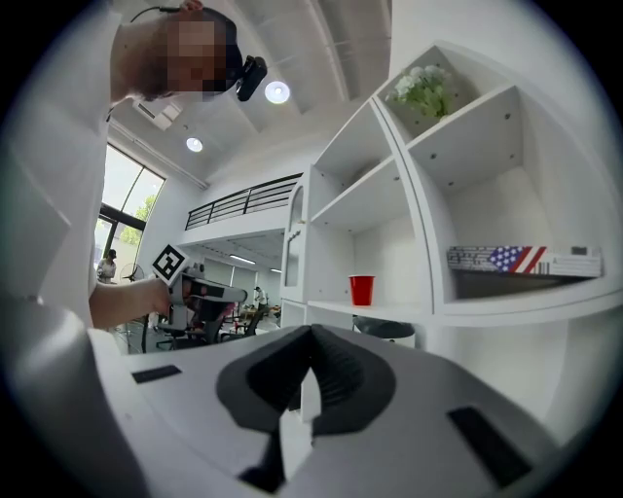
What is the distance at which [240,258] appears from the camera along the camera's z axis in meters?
5.119

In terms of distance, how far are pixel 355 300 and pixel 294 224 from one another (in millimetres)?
544

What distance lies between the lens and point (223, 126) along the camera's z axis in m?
3.203

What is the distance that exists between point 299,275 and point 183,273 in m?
0.389

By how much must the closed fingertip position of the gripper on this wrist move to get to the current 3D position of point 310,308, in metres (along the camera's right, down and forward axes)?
(-0.003, 0.158, 0.398)

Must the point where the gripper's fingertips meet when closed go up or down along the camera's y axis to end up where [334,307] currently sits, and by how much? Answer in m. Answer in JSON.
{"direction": "down", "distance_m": 0.102}

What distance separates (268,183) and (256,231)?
124.8cm

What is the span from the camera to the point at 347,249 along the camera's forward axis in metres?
0.655

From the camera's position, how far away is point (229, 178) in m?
3.806

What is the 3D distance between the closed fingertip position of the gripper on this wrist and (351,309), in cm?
24.9

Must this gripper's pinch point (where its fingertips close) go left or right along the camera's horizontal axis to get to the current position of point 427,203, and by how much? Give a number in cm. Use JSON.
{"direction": "right", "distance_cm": 19.4}

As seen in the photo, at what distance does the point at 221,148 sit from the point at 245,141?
35.45 inches

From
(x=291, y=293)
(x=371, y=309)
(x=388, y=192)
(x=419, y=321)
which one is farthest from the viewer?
(x=291, y=293)

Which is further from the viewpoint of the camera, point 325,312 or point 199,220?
point 199,220

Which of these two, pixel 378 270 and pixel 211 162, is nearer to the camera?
pixel 378 270

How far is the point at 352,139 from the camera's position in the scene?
50.5 centimetres

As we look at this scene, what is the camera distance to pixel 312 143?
300.7cm

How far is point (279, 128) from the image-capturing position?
3.552m

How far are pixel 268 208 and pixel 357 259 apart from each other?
8.397 feet

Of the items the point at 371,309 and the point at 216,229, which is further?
the point at 216,229

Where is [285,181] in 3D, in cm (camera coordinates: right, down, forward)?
(-59.3, -150.9, 300.5)

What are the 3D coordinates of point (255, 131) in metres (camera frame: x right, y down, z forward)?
(-1.726, -3.576, 3.541)

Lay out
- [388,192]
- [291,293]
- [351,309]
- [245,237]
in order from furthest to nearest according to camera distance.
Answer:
[245,237] → [291,293] → [388,192] → [351,309]

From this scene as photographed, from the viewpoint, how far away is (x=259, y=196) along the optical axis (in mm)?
3180

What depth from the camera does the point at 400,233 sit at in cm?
47.7

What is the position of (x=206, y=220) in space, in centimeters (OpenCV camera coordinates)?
(-314.1, -89.0, 375.2)

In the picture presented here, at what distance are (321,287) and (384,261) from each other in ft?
0.856
